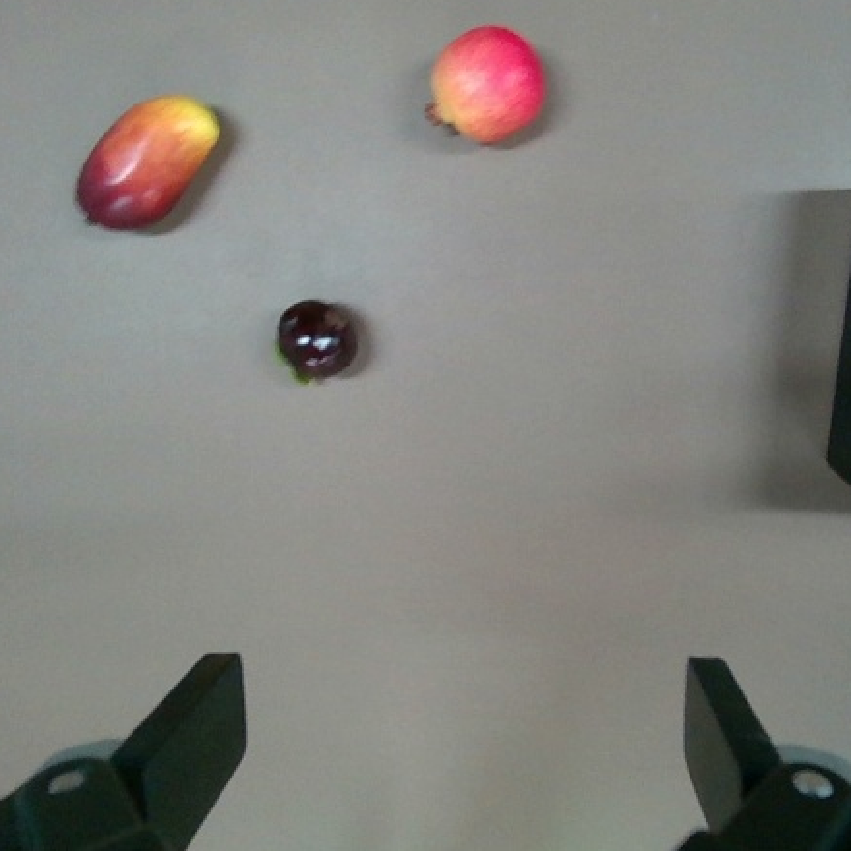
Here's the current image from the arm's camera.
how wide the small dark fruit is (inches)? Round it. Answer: 2 inches
